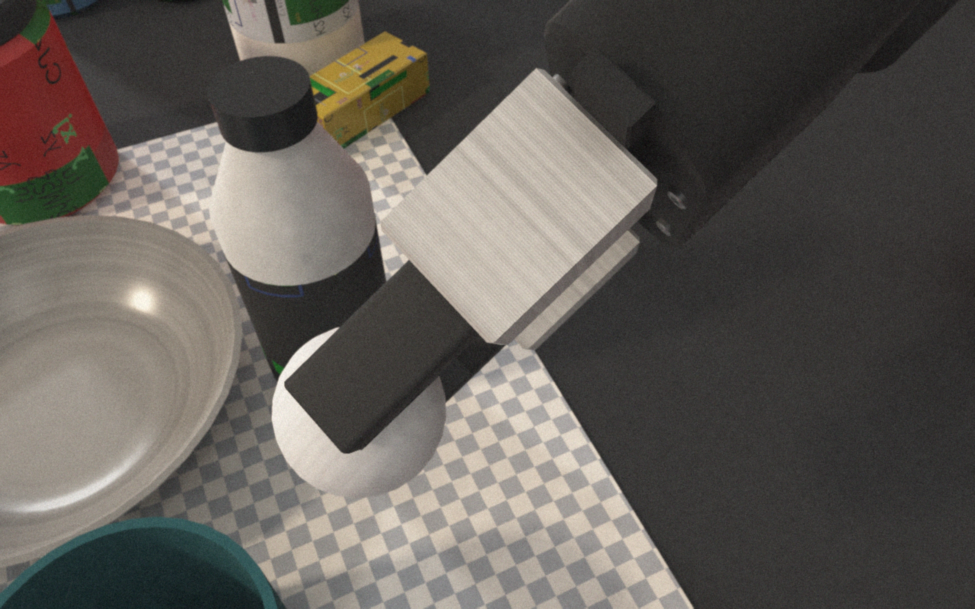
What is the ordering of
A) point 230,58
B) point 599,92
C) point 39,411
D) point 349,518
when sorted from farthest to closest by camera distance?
1. point 230,58
2. point 39,411
3. point 349,518
4. point 599,92

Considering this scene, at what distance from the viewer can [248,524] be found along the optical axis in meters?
0.302

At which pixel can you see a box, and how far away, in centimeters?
(369,87), 43.0 centimeters

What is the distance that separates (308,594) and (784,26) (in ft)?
0.808

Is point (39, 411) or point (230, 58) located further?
point (230, 58)

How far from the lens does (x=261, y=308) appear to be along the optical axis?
10.90 inches

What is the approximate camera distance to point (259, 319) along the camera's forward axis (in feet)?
0.935

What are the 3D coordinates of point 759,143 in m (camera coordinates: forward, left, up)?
(0.138, -0.048, 0.028)

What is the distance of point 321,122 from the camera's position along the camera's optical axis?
418 mm

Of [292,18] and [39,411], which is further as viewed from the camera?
[292,18]

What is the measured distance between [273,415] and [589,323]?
214 millimetres

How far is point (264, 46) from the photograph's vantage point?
439mm

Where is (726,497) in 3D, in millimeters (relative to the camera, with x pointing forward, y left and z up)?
(310, -95, -76)

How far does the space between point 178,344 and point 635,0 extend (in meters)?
0.277

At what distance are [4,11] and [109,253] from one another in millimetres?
110

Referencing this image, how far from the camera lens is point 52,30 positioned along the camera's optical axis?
0.361 metres

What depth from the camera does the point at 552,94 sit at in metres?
0.138

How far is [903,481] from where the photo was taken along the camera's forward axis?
31.3 centimetres
